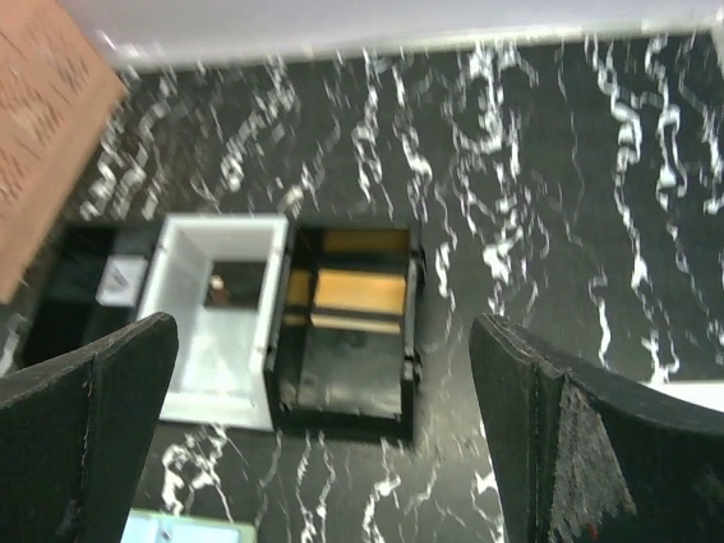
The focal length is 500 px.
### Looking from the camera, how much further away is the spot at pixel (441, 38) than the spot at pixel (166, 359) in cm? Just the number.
48.3

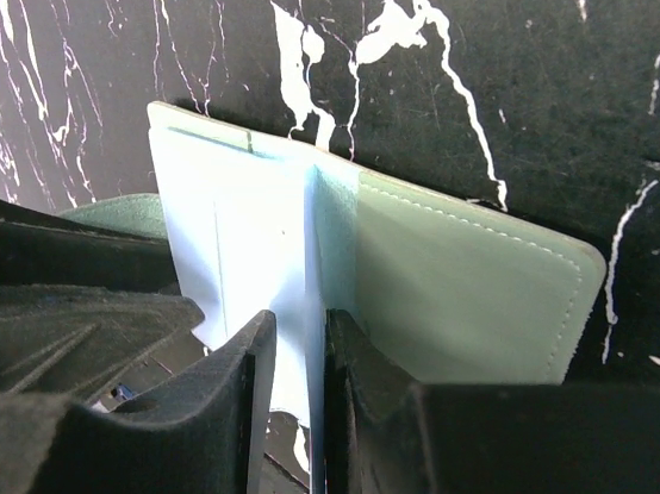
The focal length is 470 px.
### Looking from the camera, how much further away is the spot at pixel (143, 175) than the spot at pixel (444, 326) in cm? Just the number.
9.0

